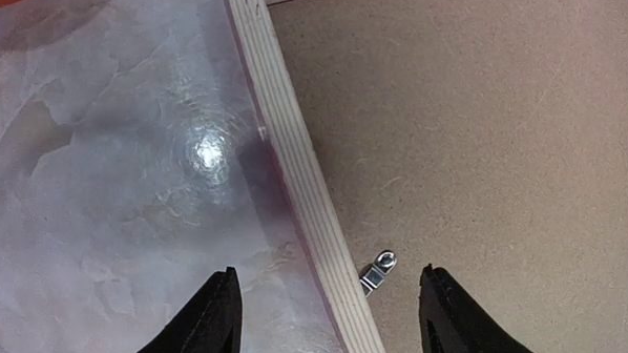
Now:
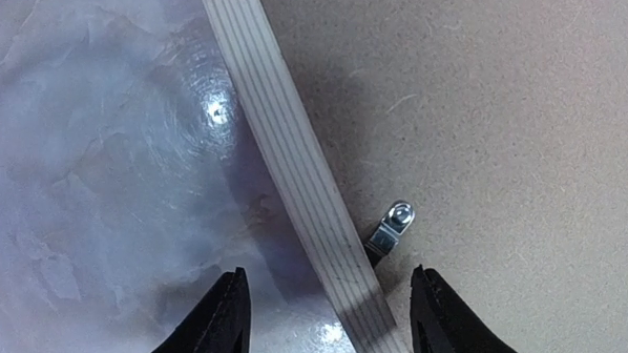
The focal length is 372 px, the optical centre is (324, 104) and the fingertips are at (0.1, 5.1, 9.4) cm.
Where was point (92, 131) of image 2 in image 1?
[160, 187]
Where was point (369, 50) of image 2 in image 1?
[371, 145]
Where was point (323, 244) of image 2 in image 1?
[332, 275]
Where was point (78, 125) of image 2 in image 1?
[147, 181]
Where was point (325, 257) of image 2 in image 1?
[332, 285]
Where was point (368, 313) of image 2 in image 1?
[361, 329]
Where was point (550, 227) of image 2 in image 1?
[500, 275]
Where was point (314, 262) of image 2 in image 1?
[324, 288]
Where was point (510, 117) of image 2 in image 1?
[471, 193]
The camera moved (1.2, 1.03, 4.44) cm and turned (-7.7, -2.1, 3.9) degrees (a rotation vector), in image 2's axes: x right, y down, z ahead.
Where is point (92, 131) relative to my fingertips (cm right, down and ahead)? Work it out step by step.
Match in image 1: (160, 187)
Lens distortion: too large to triangulate
Estimated depth ≈ 9.9 cm
Right of the camera ≈ -7.1 cm
Down from the camera ≈ 0.8 cm
Offset = (right, down, depth) − fingertips = (-7.1, 0.8, 9.9) − (0.1, 5.1, 9.4) = (-7.2, -4.3, 0.5) cm
Between the fingers? no
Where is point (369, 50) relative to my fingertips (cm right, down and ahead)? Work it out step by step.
Match in image 1: (371, 145)
Lens distortion: small
Without the rotation = (371, 145) rotated by (7.7, 2.1, -3.9) degrees = (386, 91)
Disparity in y = 91 − 50 = 41 px
Pixels from centre = 91 − 104 = -13 px
Depth = (focal length × move down − pixels from centre × move ahead) / disparity = (372 × 1.03 − (-13) × 4.44) / 41 = (383.16 − (-57.72)) / 41 = 440.88 / 41 = 10.8 cm
Right of the camera = (x − centre x) × depth / focal length = (369 − 324) × 10.8 / 372 = 1.3 cm
Down from the camera = (y − centre y) × depth / focal length = (50 − 104) × 10.8 / 372 = -1.6 cm
Offset = (right, down, depth) − fingertips = (1.3, -1.6, 10.8) − (0.1, 5.1, 9.4) = (1.2, -6.7, 1.4) cm
Between the fingers? no
